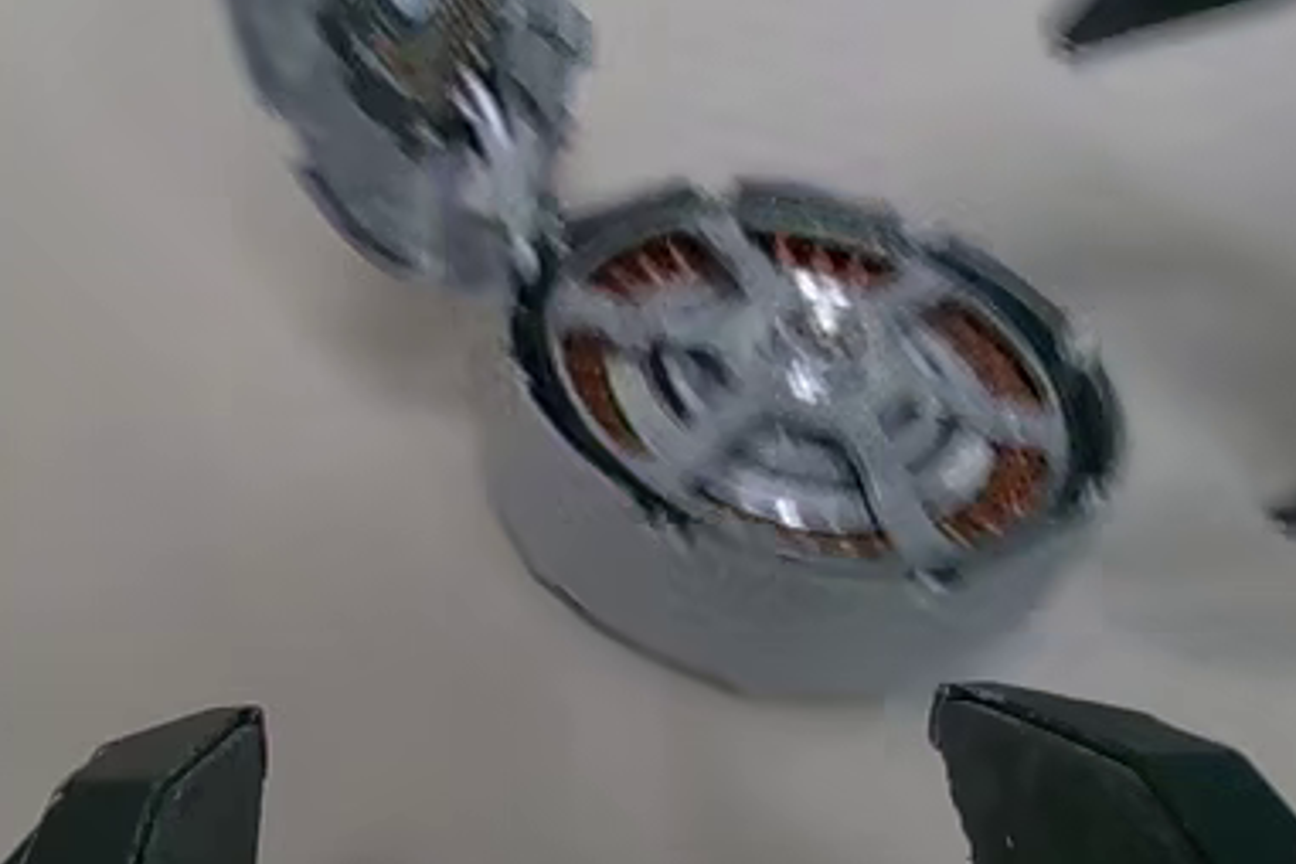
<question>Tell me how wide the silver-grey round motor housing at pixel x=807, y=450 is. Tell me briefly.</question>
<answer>81 mm</answer>
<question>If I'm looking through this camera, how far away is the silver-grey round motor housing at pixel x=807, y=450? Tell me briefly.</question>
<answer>About 177 mm from the camera.</answer>
